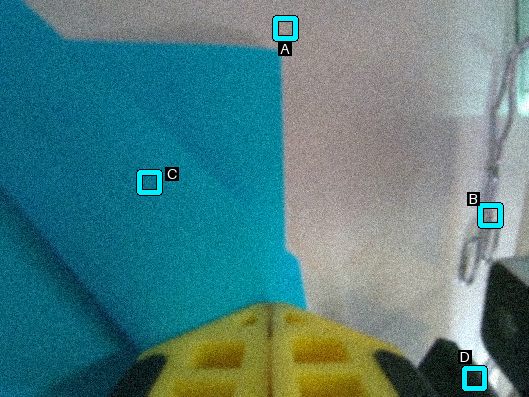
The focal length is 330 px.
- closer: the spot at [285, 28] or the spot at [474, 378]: The spot at [285, 28].
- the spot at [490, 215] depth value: 316 mm.
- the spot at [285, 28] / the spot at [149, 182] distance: 66 mm.
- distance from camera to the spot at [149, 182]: 67 mm.
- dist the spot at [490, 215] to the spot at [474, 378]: 231 mm.
